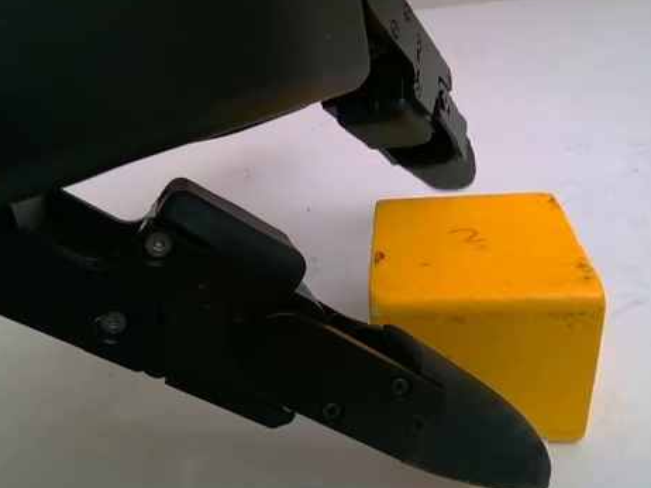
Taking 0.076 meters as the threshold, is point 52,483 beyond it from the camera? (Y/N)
Y
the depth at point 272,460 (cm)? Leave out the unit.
17.1
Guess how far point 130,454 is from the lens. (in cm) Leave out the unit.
17.7
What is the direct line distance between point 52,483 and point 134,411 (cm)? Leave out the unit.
3.1
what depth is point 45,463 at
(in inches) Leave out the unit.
7.0
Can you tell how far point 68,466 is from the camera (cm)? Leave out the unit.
17.7
